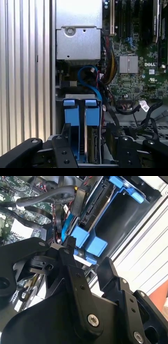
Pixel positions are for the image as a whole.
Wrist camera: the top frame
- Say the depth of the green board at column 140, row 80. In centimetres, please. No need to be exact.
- Around 34 cm.
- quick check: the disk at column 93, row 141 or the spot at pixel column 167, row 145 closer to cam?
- The disk at column 93, row 141.
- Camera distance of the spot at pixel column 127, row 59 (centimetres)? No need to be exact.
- Around 33 cm.
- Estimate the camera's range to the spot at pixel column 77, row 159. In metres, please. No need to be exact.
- Around 0.23 m.
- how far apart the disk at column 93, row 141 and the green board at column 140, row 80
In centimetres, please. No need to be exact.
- Around 21 cm.
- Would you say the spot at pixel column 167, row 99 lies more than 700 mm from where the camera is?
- No.
